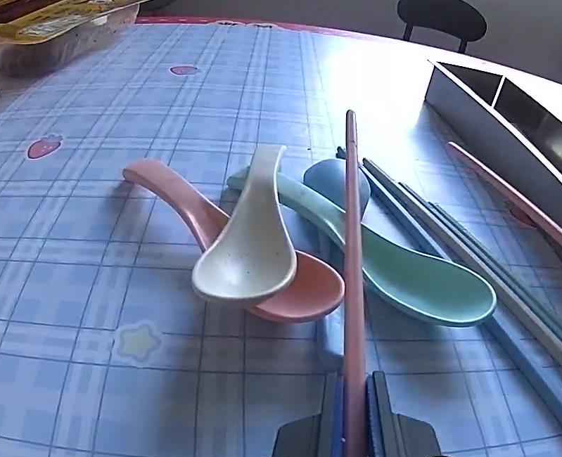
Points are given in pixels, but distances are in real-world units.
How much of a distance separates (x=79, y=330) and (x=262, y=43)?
1.298ft

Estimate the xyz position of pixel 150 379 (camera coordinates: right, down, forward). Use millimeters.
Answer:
(-48, 52, 144)

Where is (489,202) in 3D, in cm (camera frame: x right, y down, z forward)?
(13.4, -2.0, 25.8)

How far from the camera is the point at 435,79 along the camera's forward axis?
360 mm

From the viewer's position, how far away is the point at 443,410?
5.58 inches

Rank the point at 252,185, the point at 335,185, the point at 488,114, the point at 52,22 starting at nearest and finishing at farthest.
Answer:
the point at 252,185 < the point at 335,185 < the point at 488,114 < the point at 52,22

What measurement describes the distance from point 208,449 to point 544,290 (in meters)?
0.185

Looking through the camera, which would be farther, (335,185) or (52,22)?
(52,22)

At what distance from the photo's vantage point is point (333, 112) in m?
0.330

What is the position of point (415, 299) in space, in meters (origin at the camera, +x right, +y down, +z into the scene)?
(0.055, 0.029, 0.172)

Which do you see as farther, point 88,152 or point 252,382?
point 88,152

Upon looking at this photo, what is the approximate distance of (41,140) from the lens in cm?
26.6

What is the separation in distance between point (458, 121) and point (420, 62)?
20.2cm

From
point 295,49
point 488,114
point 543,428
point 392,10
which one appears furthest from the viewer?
point 392,10

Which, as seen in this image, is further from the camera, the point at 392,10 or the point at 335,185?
the point at 392,10

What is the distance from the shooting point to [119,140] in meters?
0.268

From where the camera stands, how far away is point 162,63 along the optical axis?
1.271 ft

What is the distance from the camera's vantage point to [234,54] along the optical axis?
0.422 meters

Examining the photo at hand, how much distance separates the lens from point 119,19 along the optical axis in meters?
0.422

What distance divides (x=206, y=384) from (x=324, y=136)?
0.653 feet

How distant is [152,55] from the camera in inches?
16.02

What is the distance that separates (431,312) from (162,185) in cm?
13.4

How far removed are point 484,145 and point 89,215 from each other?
0.268m
